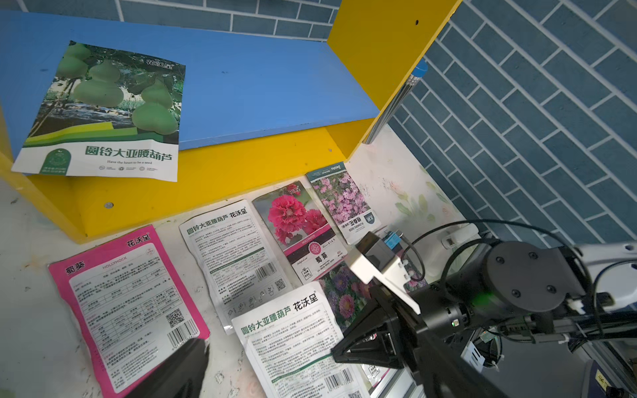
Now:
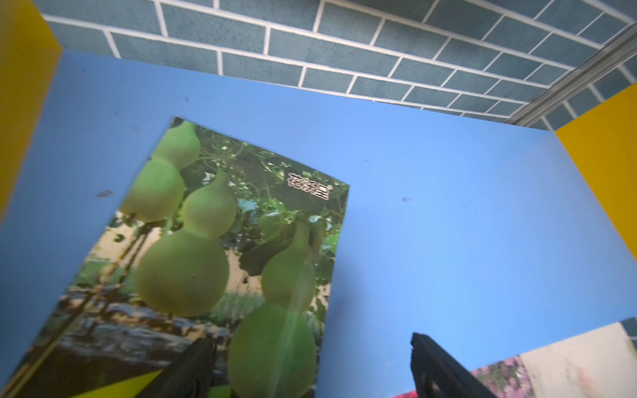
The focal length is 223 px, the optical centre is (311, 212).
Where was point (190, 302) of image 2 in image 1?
[106, 102]
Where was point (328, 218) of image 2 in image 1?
[174, 76]
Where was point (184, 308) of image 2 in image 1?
[103, 103]
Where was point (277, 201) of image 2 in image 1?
[141, 69]
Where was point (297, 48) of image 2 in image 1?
[148, 15]
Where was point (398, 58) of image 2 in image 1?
[230, 14]
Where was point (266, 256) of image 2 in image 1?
[141, 88]
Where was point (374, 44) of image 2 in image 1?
[206, 5]
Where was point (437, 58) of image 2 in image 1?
[260, 12]
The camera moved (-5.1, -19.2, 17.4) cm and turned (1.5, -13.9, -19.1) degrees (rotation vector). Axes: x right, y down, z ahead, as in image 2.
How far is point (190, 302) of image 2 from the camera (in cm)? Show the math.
Match in image 1: (106, 102)
Lens distortion: small, but non-square pixels can throw off triangulation
Estimated depth ~ 10.0 cm
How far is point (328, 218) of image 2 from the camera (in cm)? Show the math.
Match in image 1: (174, 76)
Lens distortion: small, but non-square pixels can throw off triangulation
Estimated depth ~ 13.9 cm
